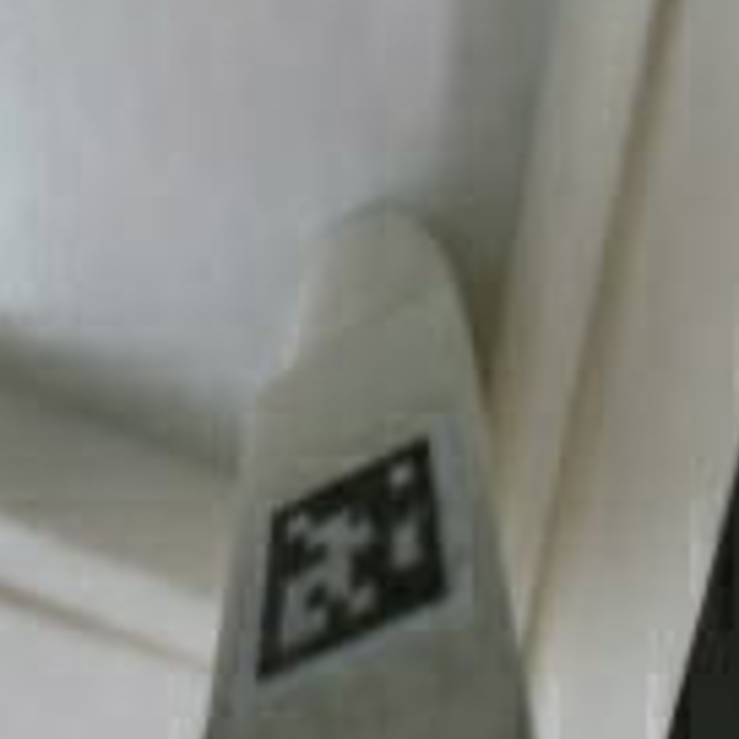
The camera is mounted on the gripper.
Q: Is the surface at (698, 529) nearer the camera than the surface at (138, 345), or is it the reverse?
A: The surface at (698, 529)
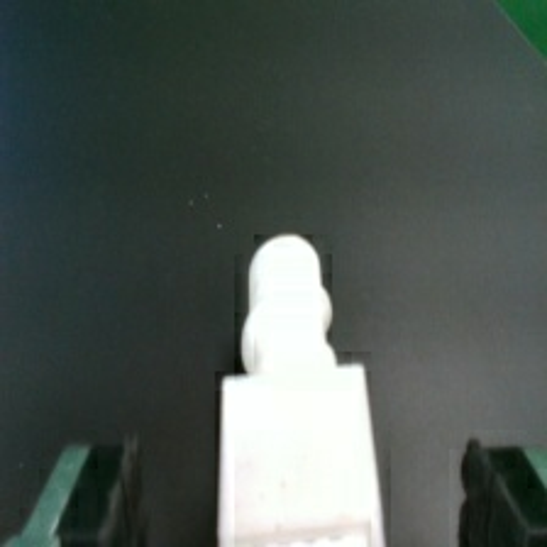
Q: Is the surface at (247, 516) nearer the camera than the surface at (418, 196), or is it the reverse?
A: The surface at (247, 516)
